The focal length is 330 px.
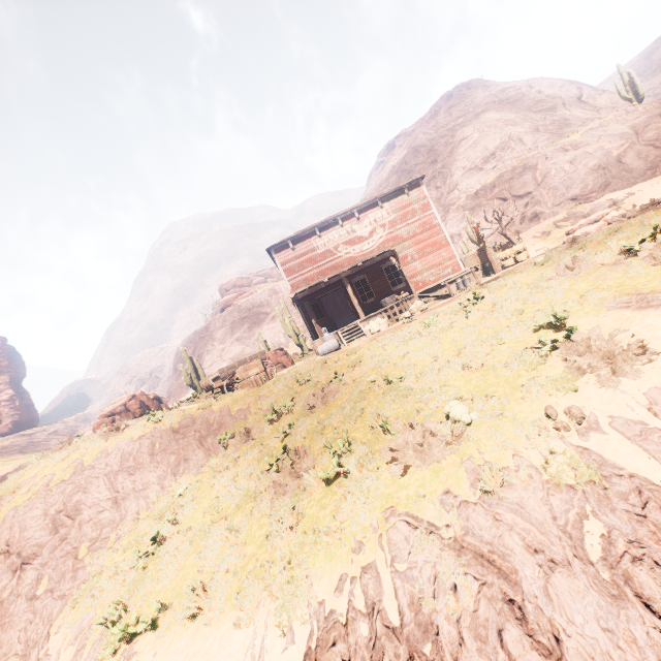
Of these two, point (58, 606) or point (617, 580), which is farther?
point (58, 606)

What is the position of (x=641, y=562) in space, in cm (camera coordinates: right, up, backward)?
(338, -252, -359)

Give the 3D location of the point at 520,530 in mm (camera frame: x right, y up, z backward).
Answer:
(2428, -2560, -4234)

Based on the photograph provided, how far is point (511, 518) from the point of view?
172 inches

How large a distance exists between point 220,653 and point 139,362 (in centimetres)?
7866

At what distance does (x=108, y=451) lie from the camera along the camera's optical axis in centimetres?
1224

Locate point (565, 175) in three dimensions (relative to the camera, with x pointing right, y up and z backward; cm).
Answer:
(1991, 1317, -2800)

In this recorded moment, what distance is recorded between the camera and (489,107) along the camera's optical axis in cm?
4775

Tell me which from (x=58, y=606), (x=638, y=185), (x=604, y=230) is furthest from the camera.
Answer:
(x=638, y=185)

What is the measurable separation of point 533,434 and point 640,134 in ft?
112

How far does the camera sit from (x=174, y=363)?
211 feet

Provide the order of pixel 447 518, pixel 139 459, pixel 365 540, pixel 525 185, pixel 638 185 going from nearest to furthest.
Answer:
pixel 447 518, pixel 365 540, pixel 139 459, pixel 638 185, pixel 525 185

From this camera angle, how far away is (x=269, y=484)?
320 inches

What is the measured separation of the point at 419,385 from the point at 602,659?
18.0 feet

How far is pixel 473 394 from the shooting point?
6.58 metres

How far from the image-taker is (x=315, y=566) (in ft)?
17.2

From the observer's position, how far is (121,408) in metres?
19.0

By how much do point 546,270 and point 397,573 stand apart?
34.8 ft

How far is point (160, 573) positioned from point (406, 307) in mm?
14785

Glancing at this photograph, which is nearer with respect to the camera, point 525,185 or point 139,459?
point 139,459

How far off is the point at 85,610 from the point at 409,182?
22.2 m

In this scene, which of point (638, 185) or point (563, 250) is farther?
point (638, 185)

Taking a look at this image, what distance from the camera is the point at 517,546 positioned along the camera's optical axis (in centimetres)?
412
